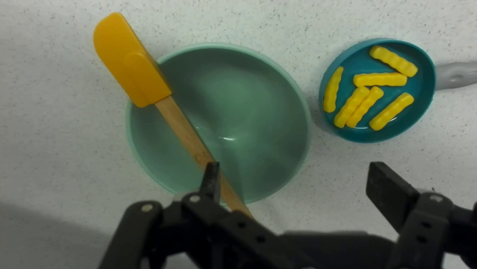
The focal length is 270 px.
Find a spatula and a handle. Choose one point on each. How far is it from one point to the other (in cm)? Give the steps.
Spatula: at (129, 62), depth ≈ 20.5 cm
Handle: at (456, 74), depth ≈ 27.6 cm
Gap in the image plane ≈ 30.0 cm
Depth gap = 27.6 − 20.5 = 7.1 cm
Distance = √(gap in the image plane² + depth gap²) = √(30.0² + 7.1²) = 30.8 cm
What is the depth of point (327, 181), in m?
0.377
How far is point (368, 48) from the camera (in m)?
0.281
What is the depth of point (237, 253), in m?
0.085
